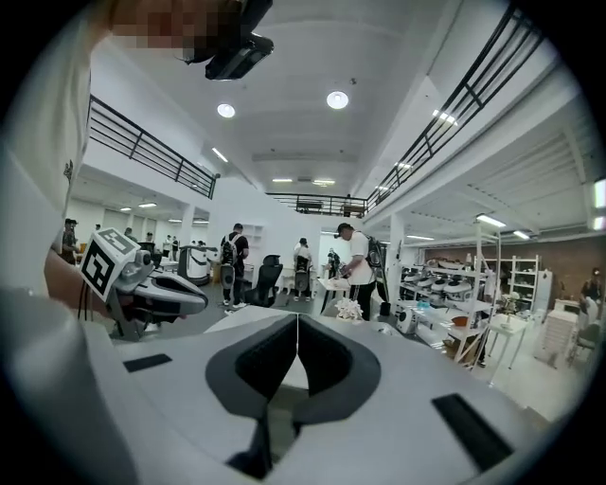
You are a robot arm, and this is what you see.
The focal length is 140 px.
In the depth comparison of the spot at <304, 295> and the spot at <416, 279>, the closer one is the spot at <416, 279>.
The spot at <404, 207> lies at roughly 254cm from the camera.
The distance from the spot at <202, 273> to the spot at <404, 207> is 522cm.
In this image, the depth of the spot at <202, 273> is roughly 347cm.
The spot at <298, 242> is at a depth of 411cm.
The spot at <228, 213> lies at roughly 438cm from the camera.
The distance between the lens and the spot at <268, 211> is 423cm.
